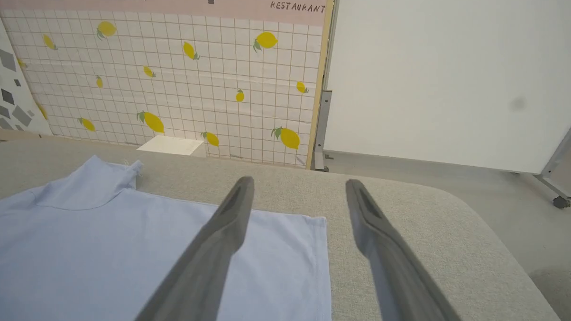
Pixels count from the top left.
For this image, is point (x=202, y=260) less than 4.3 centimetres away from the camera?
no
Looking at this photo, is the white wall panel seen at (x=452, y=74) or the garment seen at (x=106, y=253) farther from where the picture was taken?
the white wall panel
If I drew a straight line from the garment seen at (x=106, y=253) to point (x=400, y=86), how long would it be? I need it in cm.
103.3 centimetres
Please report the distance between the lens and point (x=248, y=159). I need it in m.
1.000 metres
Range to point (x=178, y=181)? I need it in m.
0.412 metres
